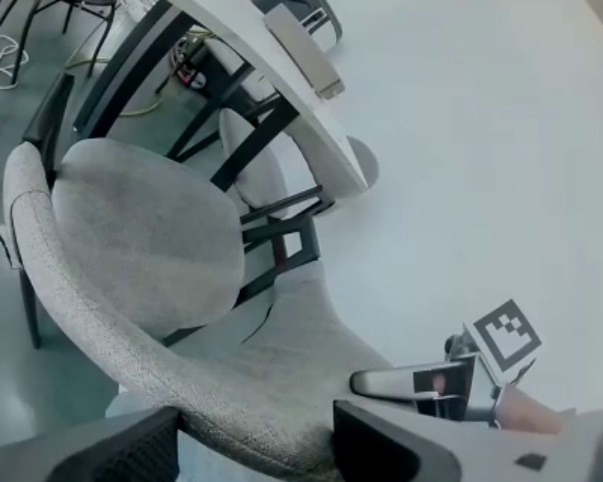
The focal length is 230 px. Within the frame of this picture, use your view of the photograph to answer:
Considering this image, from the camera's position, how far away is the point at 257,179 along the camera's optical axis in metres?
0.752

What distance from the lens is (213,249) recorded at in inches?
18.99

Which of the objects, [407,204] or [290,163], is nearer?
[407,204]

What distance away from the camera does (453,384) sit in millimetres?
168

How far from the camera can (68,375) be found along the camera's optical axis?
0.347 meters

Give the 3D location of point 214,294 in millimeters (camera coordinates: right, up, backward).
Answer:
(-181, -110, -446)

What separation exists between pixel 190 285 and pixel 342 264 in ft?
3.271

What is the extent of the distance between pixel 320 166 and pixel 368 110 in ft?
2.388

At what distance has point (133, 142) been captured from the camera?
850 mm

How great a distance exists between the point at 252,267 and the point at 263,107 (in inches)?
31.70

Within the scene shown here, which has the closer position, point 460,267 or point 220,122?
point 220,122

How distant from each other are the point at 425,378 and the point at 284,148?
1.744 metres

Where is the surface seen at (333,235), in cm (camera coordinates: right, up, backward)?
(18.8, 3.2, -135.6)

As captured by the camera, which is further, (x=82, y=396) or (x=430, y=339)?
(x=430, y=339)

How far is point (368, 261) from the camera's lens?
48.20 inches

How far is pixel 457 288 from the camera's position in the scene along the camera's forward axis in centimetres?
98.7

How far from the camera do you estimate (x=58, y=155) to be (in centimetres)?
53.4

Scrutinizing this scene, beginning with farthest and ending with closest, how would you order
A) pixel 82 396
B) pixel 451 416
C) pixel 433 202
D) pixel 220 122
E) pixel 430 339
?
pixel 433 202 > pixel 430 339 > pixel 220 122 > pixel 82 396 > pixel 451 416

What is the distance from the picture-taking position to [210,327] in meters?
0.863

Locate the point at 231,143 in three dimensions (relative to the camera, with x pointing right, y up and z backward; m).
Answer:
(-0.216, 0.326, -0.720)

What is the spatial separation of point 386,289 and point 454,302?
1.076ft

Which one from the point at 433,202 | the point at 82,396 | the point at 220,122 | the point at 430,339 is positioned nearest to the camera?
the point at 82,396

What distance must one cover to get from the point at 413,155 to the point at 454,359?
4.193 ft
